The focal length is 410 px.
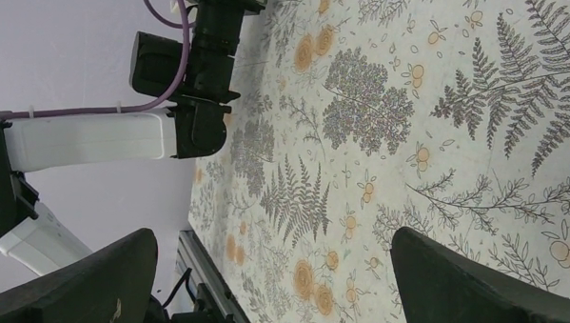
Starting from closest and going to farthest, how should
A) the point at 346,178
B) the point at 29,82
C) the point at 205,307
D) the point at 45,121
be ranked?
1. the point at 346,178
2. the point at 45,121
3. the point at 205,307
4. the point at 29,82

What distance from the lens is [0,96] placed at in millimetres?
695

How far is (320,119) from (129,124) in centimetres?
22.4

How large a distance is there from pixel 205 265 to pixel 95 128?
0.352 meters

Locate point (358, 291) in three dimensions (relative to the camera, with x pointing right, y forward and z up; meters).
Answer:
(0.060, 0.334, -0.106)

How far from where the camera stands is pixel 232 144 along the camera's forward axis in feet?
2.068

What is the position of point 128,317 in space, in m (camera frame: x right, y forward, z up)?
(-0.046, 0.117, -0.046)

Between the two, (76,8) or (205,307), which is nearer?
(205,307)

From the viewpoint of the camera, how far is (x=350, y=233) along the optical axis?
34.9 cm

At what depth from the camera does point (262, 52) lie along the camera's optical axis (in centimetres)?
55.5

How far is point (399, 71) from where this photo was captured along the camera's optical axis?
31.5 centimetres

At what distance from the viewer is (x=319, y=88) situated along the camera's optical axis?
41.6 cm

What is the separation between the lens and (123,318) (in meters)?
0.112

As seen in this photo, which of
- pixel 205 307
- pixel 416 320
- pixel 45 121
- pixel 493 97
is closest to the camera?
pixel 416 320

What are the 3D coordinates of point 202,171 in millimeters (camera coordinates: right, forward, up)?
(-156, 772, -19)

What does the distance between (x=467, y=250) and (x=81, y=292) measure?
0.222 meters

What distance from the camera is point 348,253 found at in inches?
13.73

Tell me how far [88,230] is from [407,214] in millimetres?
707

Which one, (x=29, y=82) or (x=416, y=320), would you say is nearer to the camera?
(x=416, y=320)

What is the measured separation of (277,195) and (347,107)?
0.510ft

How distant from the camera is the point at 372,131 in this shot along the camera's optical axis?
33.6 centimetres

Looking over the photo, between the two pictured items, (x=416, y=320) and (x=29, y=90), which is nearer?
(x=416, y=320)

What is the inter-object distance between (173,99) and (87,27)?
0.359 m
